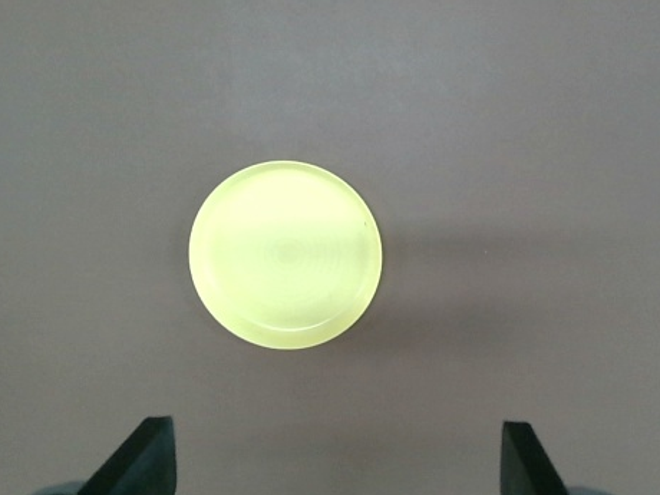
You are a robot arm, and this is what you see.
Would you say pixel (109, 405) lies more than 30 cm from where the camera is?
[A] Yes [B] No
[A] Yes
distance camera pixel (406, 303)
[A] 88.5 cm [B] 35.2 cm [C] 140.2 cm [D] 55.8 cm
[D] 55.8 cm
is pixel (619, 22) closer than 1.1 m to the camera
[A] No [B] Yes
[B] Yes
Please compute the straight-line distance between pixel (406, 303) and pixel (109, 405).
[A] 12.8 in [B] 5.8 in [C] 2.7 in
[A] 12.8 in
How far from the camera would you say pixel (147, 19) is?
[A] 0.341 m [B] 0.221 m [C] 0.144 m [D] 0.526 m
[D] 0.526 m
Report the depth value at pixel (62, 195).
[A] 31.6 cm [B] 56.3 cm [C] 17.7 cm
[B] 56.3 cm
